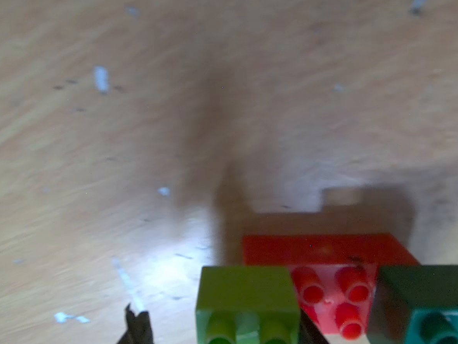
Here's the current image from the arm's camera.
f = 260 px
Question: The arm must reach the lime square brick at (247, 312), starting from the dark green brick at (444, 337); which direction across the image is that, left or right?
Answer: left

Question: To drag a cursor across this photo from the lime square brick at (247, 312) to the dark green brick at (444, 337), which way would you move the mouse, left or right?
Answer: right

